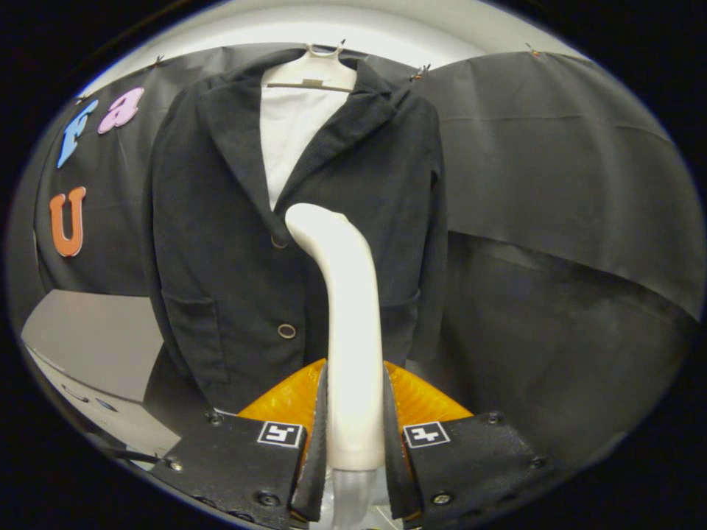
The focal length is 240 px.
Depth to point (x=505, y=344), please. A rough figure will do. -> 467 mm
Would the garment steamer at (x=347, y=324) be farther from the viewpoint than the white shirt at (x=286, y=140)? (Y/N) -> N
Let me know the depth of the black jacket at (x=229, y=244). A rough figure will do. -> 230 mm
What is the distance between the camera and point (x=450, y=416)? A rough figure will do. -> 74 mm
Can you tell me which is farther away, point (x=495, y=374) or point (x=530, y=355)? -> point (x=495, y=374)
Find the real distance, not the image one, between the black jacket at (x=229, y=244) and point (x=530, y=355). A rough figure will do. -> 641 mm
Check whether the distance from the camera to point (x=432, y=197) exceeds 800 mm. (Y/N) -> N
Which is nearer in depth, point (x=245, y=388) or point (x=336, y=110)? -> point (x=336, y=110)
